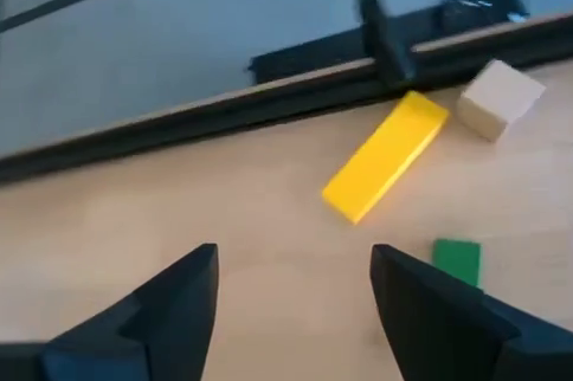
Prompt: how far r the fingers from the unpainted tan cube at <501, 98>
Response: ~17.8 cm.

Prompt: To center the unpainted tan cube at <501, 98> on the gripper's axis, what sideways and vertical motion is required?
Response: Right by 12.4 cm, then up by 3.2 cm.

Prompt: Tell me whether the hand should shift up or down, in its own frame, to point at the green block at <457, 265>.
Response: Down.

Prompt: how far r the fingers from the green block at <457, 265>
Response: ~13.8 cm.

